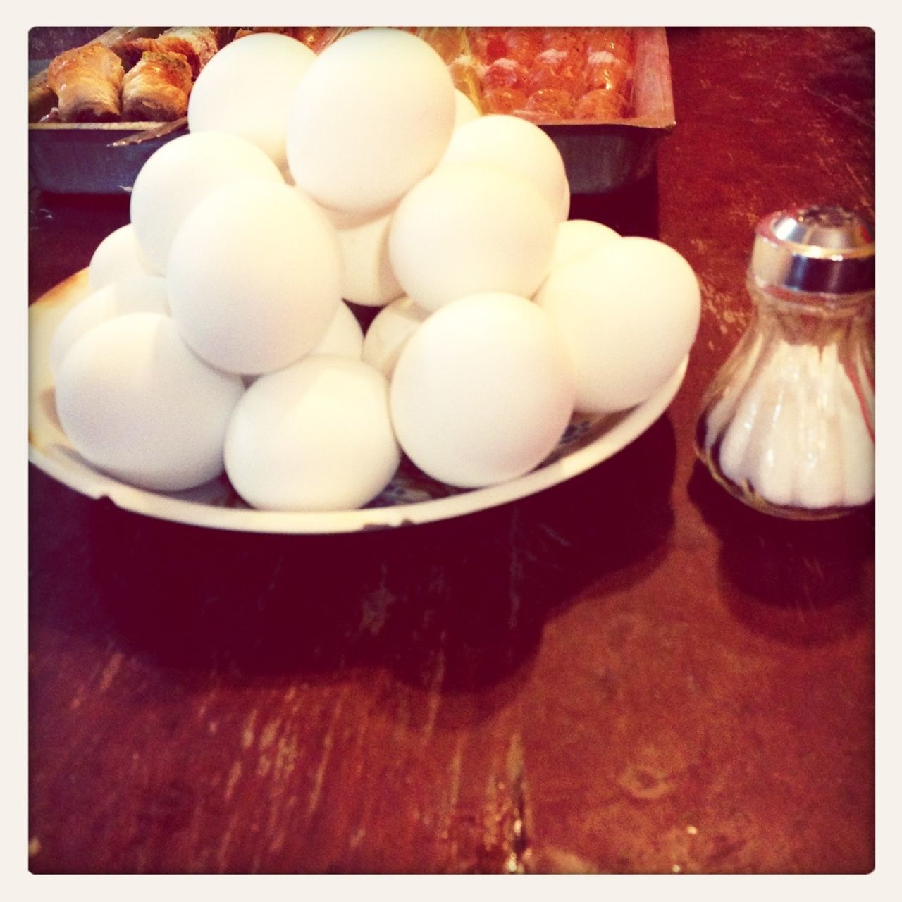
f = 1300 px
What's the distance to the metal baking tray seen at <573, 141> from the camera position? 497 mm
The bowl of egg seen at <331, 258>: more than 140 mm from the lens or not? Yes
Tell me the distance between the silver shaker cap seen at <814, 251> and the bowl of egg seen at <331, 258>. 120 mm
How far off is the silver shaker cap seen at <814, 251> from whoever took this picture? 316 mm
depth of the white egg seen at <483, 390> 313 mm
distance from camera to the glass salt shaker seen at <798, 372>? 340 mm
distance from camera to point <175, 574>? 341 mm
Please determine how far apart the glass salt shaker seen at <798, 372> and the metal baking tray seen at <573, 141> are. 190 mm
